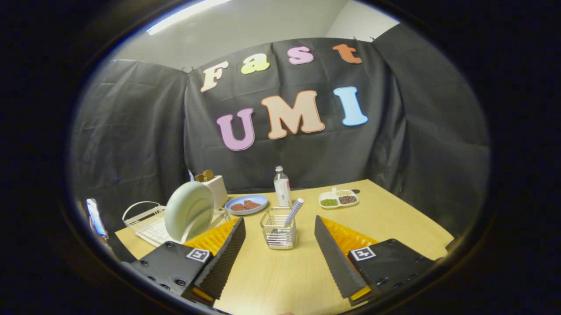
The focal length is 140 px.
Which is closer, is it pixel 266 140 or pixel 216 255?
pixel 216 255

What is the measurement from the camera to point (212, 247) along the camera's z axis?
7.5 centimetres

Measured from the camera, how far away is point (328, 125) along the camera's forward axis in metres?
0.847

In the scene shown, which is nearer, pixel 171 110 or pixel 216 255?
pixel 216 255

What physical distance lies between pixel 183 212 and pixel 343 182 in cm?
84.7

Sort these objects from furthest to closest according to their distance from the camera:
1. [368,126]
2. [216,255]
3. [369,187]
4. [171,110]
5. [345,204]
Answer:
[171,110]
[368,126]
[369,187]
[345,204]
[216,255]

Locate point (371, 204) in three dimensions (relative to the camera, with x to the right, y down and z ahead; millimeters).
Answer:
(331, 183, 456)

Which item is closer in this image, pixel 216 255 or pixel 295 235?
pixel 216 255

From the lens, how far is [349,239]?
0.289 ft

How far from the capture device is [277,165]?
0.952 m

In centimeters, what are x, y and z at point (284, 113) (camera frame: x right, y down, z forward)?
(0.1, -37.3, 88.5)

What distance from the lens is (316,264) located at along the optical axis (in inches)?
9.16

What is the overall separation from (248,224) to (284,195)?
0.198 meters

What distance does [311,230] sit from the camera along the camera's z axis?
0.385 m

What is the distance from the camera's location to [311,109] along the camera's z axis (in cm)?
85.1

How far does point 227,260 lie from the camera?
73 millimetres

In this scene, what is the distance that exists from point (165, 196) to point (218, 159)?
0.537 m

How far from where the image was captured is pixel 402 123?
0.680 m

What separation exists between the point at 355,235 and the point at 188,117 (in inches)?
52.60

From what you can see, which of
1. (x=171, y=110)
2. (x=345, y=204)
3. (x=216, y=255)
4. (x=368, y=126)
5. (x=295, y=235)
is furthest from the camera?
(x=171, y=110)

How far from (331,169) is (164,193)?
116.8cm

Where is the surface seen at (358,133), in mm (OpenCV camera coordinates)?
(454, -213, 785)

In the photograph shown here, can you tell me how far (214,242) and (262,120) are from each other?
0.930 meters
